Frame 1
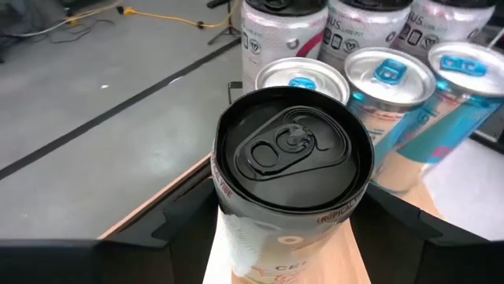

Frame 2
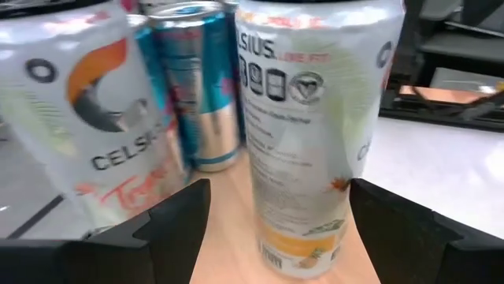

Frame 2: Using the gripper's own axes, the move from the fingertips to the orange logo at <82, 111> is 7.2 centimetres left, 3.5 centimetres up and 0.7 centimetres back.
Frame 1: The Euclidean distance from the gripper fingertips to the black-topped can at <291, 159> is 2.6 centimetres.
